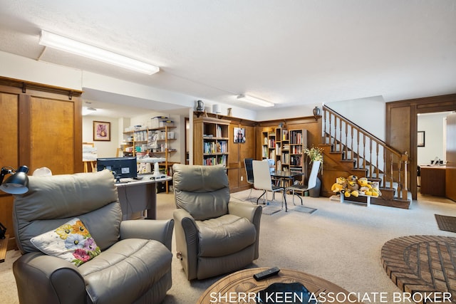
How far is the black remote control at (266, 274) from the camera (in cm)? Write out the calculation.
Opposite edges: (253, 278), (279, 269)
Actual size parallel to the image plane ≈ 17.2 cm
Size in pixels = √((279 - 253)² + (278 - 269)²) = 28 px
Focal length ≈ 220 px
Depth = focal length · actual size / size in pixels = 220 · 17.2 / 28 = 135.1 cm
